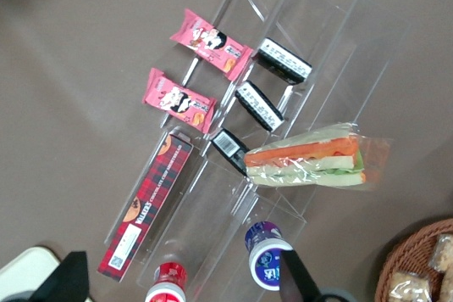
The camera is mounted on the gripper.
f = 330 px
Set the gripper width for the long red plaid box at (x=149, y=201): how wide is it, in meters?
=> It's about 0.041 m across.
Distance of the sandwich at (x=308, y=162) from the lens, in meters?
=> 0.363 m.
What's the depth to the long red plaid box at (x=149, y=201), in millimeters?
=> Its depth is about 482 mm.
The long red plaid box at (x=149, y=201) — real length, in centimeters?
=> Looks like 23.7 cm.
